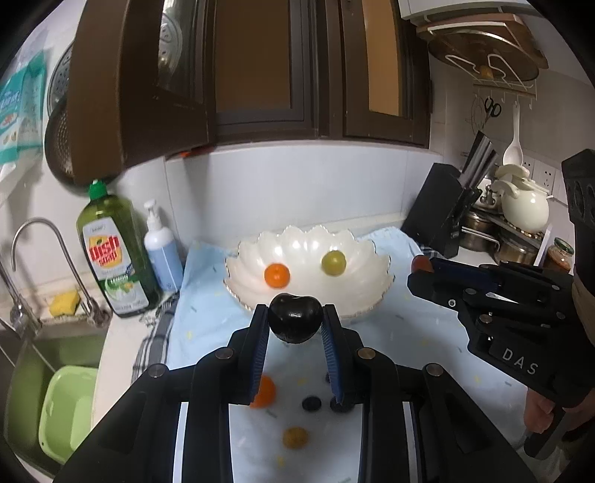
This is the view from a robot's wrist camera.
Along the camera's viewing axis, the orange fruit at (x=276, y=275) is 40.1 cm out.
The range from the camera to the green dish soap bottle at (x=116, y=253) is 28.5 cm.
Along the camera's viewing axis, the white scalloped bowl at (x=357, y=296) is 38.1 cm out.
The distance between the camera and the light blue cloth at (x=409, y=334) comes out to 30.9 cm.
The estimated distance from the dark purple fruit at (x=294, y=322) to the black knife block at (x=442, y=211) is 51.2 cm.
